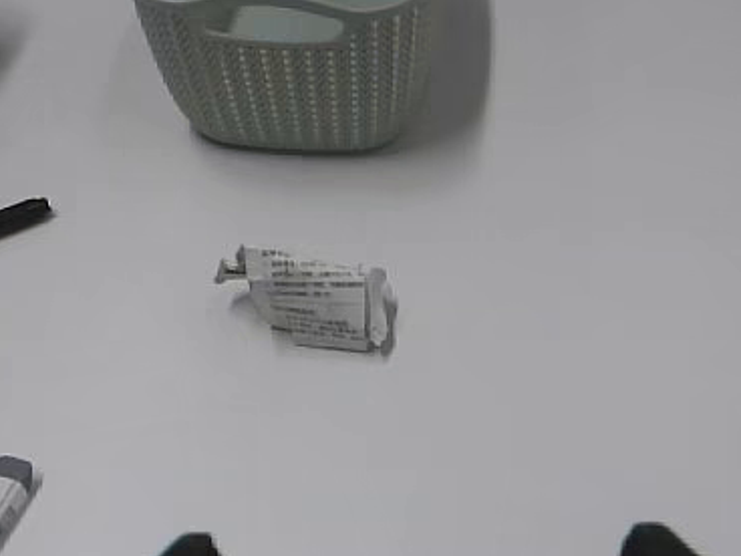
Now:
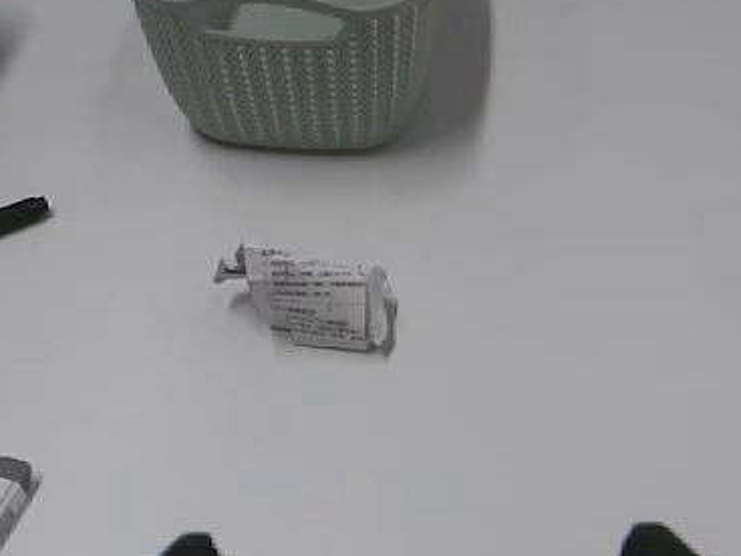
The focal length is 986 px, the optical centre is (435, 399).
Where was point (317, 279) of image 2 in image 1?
[317, 279]
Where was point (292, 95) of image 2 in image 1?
[293, 96]
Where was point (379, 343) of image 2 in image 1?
[379, 343]
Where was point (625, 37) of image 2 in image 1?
[624, 38]
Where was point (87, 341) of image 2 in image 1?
[88, 341]
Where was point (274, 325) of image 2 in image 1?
[275, 325]
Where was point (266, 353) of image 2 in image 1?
[267, 353]
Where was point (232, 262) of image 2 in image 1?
[233, 263]
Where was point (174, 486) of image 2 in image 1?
[174, 485]
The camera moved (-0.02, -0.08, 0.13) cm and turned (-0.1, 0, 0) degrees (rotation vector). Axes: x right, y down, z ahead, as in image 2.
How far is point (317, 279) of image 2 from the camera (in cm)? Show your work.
Match in image 1: (317, 279)
Lens distortion: small
Without the rotation = (317, 279) rotated by (0.1, 0, 0) degrees = (317, 277)
Parallax in y = 277 − 279 = -2 px, too small to triangulate
Estimated depth ≈ 41.9 cm
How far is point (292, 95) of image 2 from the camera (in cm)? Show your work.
Match in image 1: (293, 96)
Lens distortion: small
Without the rotation = (293, 96) rotated by (0.1, 0, 0) degrees = (293, 94)
Parallax in x = 293 − 292 = 1 px, too small to triangulate
Estimated depth ≈ 48.7 cm
